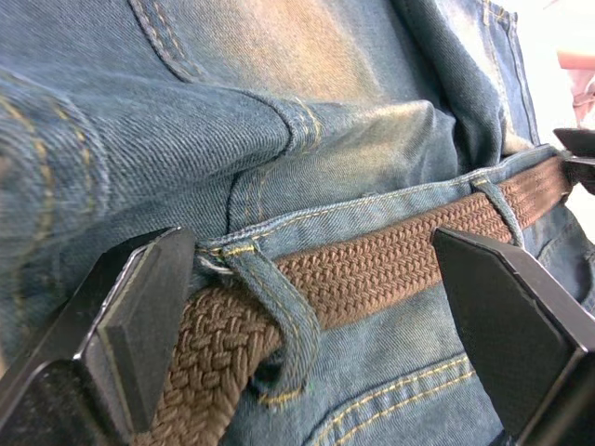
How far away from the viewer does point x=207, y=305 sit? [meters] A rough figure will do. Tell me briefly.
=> The camera sees point x=207, y=305 at a depth of 0.09 meters.
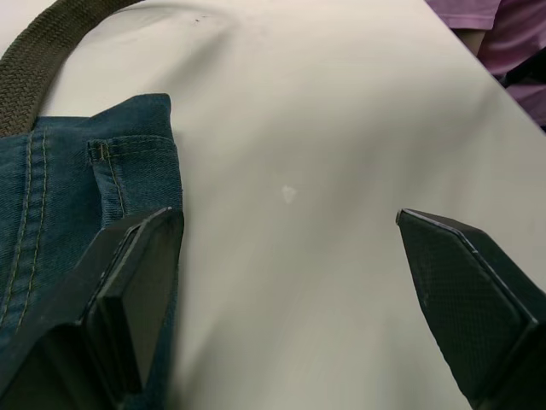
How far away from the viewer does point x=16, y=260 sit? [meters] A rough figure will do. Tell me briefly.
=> The camera sees point x=16, y=260 at a depth of 0.12 meters.
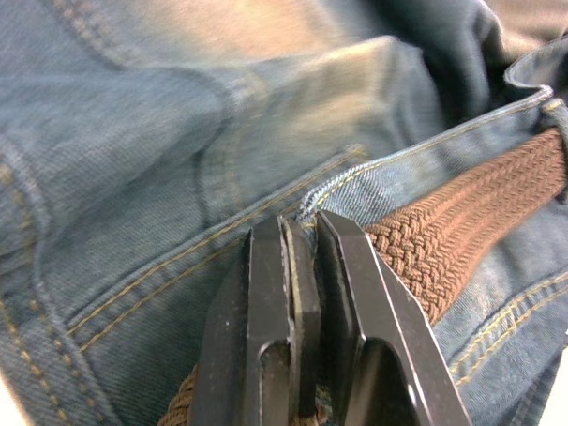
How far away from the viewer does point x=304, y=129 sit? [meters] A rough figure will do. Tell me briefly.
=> The camera sees point x=304, y=129 at a depth of 0.13 meters.
